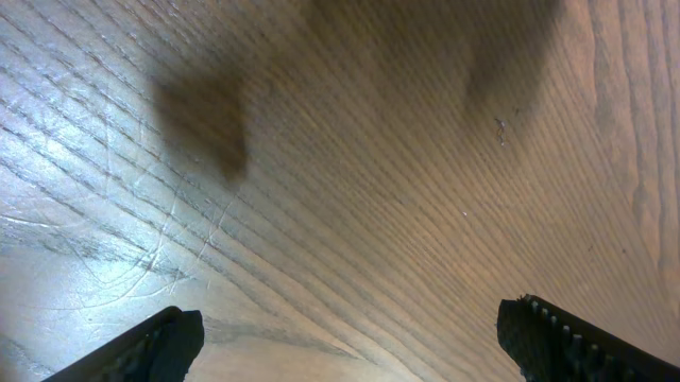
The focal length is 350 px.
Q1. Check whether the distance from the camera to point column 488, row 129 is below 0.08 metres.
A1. nope

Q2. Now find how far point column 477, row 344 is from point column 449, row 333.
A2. 0.032 metres

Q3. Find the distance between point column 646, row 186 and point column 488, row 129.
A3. 0.144 metres

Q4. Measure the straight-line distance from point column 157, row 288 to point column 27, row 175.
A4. 0.058 metres

